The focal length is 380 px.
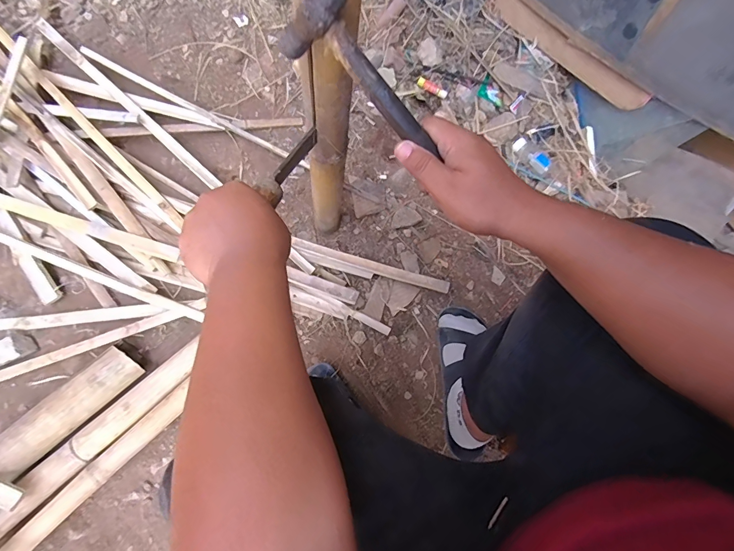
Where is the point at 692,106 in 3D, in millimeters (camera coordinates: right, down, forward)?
(591, -306, 697)

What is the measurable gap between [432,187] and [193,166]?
0.612m

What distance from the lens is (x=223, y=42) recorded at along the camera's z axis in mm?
917

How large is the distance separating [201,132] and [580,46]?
2.665 feet

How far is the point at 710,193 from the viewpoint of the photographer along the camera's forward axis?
746 millimetres

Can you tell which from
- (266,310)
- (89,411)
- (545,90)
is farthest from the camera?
(545,90)

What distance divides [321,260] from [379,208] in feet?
0.570

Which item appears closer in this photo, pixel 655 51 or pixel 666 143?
pixel 655 51

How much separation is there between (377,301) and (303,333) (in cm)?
15.3

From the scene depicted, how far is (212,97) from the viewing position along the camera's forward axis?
2.915 feet

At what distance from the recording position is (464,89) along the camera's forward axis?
34.94 inches

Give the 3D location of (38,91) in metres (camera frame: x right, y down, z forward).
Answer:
(-0.667, -0.374, 0.779)

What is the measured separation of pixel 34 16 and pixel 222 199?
99.3 cm

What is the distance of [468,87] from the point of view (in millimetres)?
887

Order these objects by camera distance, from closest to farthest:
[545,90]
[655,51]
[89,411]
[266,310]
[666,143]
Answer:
[266,310]
[89,411]
[655,51]
[666,143]
[545,90]

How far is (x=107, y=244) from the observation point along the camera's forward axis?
2.341ft

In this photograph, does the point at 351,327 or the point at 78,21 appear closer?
the point at 351,327

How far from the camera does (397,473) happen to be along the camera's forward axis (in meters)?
0.328

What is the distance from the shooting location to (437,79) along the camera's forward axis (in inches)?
35.36

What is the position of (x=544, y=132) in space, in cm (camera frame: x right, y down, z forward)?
(39.7, -32.0, 86.0)

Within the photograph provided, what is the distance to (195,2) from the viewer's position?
3.078 feet

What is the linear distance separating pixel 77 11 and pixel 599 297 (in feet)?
4.010

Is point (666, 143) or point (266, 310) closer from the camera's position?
point (266, 310)
